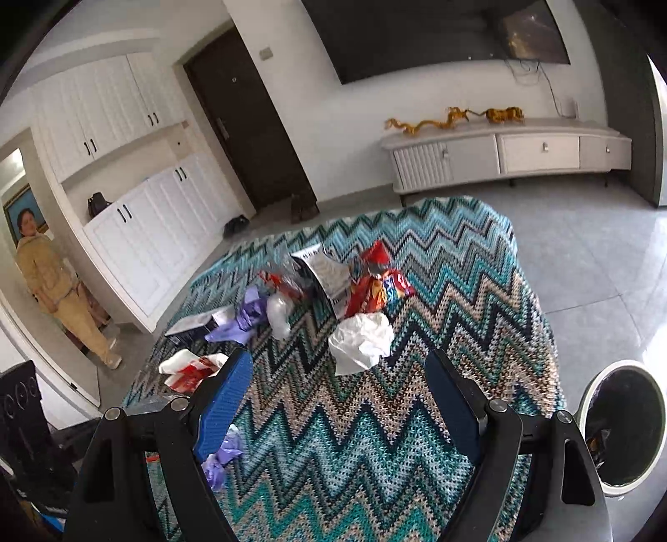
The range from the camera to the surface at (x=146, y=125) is one hundred forty-seven centimetres.
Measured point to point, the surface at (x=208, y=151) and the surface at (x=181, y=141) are thirty-five centimetres apart.
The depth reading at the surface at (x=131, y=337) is one hundred sixty-nine centimetres.
